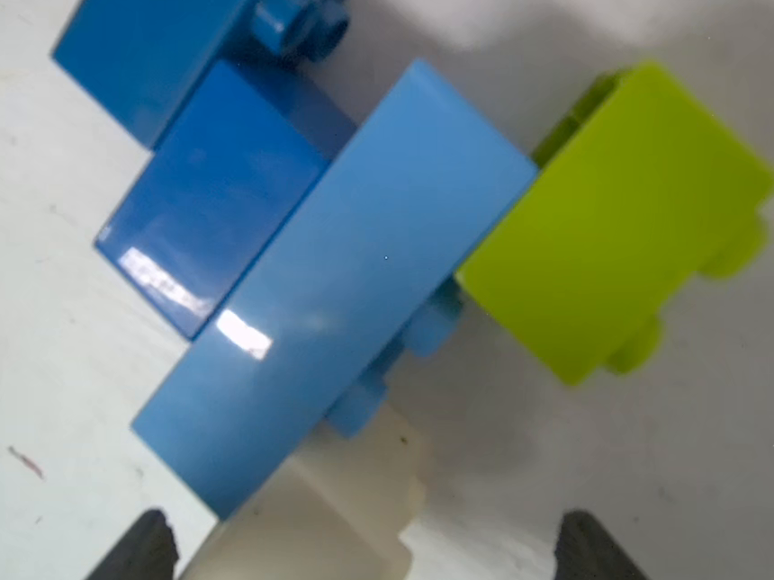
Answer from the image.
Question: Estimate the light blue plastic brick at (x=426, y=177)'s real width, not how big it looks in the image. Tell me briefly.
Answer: For the light blue plastic brick at (x=426, y=177), the width is 20 mm.

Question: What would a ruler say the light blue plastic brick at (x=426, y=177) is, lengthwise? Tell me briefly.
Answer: At its longest, the light blue plastic brick at (x=426, y=177) measures roughly 65 mm.

